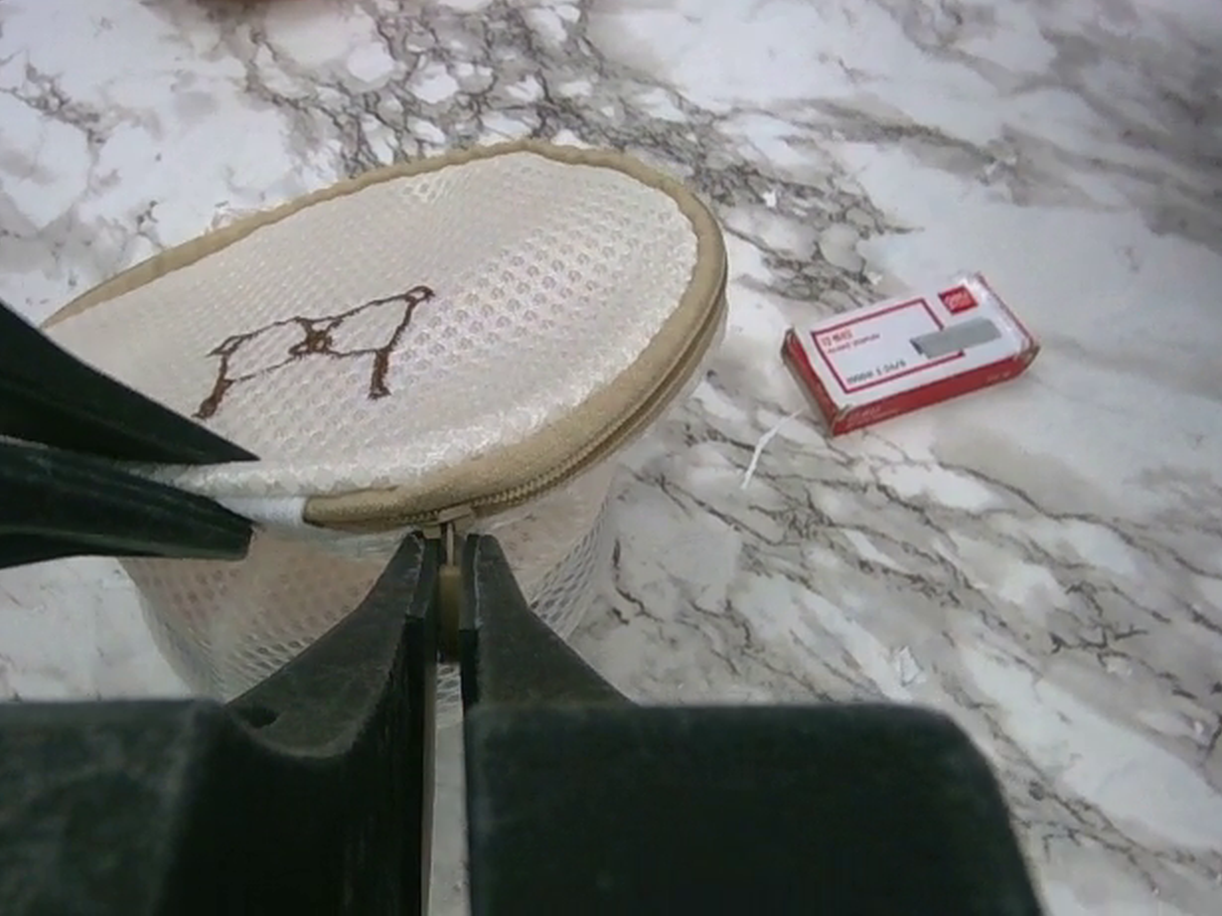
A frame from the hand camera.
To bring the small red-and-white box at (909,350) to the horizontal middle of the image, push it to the left.
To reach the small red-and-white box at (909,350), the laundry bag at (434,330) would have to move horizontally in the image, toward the right.
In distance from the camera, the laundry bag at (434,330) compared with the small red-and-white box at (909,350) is closer.
